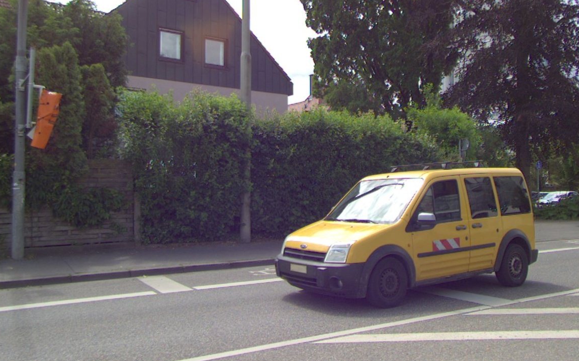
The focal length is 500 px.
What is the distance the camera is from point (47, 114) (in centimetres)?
851

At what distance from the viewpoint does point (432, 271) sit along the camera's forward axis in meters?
6.79

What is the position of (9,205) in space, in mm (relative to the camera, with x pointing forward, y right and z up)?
(9509, -5522, -479)

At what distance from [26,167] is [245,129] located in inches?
197

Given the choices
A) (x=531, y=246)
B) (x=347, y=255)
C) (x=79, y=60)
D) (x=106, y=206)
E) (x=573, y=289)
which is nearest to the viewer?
(x=347, y=255)

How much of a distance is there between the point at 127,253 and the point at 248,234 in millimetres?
3607

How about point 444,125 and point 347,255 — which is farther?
point 444,125

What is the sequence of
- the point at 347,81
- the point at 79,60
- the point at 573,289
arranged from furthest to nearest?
the point at 347,81 > the point at 79,60 > the point at 573,289

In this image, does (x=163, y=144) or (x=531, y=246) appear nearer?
(x=531, y=246)

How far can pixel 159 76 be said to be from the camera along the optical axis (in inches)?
860

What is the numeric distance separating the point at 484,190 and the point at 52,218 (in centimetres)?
853

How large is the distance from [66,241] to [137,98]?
3567 mm

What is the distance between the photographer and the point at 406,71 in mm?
34785

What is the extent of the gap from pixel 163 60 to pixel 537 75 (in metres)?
20.4

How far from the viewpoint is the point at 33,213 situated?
10263 millimetres

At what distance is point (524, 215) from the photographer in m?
8.12

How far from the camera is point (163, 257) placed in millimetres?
9547

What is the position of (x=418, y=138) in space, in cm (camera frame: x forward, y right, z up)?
(1597, 406, 130)

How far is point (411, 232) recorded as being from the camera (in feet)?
21.9

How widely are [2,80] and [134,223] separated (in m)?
4.64

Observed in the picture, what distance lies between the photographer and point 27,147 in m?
9.99

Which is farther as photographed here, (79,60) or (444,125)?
(444,125)

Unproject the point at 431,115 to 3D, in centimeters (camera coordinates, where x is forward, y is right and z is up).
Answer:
(1802, 501, 224)
